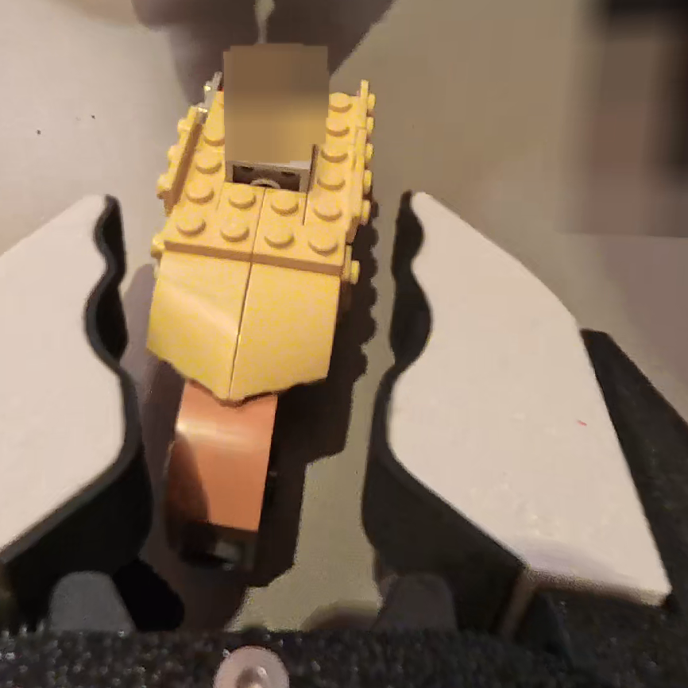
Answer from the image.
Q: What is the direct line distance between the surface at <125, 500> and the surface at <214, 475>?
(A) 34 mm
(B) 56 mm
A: A
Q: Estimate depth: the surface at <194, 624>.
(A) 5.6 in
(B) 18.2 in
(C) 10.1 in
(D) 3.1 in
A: A
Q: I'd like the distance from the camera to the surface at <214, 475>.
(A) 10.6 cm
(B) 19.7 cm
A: A
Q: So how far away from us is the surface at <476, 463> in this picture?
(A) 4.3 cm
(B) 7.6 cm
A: B
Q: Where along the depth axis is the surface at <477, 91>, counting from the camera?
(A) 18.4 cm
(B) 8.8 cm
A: A
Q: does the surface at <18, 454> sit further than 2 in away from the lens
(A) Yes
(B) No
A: A
